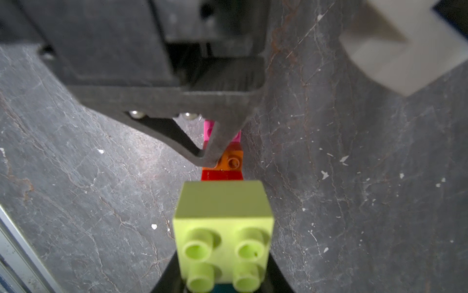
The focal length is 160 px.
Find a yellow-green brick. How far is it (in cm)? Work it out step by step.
Pixel: (222, 223)
Edge pixels: (175, 237), (271, 235)
Size in the image = √((271 - 175)² + (237 - 235)²) = 96 px
True size ≈ 3.6 cm
Depth = focal length · true size / size in the image = 160 · 3.6 / 96 = 6.0 cm
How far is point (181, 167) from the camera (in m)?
0.17
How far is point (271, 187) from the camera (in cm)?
18.2
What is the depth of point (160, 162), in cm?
16.7
